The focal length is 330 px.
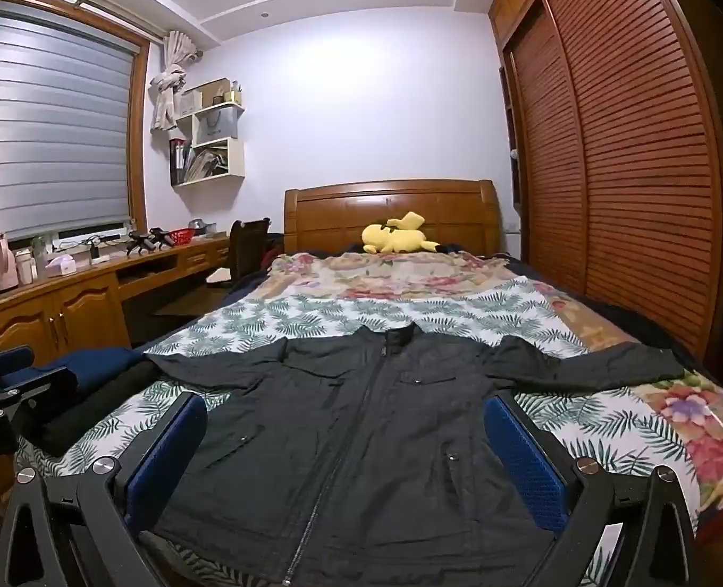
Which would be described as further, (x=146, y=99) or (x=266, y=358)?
(x=146, y=99)

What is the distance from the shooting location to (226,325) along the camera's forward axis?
1008mm

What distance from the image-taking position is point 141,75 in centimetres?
147.2

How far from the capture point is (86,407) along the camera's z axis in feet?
1.401

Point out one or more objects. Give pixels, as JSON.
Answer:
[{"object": "wardrobe", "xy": [631, 152]}]

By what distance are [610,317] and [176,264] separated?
1.962 metres

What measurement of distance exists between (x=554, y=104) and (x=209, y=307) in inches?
73.43

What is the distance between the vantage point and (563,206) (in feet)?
4.051

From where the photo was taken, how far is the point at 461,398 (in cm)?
51.3

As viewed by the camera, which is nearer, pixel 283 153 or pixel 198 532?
pixel 198 532

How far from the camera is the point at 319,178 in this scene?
85.35 inches

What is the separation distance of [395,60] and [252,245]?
5.351ft

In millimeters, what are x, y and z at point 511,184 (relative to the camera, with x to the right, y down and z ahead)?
(1027, -752, 2009)

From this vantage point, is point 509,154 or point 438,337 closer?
point 438,337

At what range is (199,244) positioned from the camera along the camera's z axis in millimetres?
1867

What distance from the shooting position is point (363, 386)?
23.53 inches

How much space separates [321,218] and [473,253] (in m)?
1.012

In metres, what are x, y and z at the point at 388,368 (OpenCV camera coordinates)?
(0.056, 0.153, 0.656)
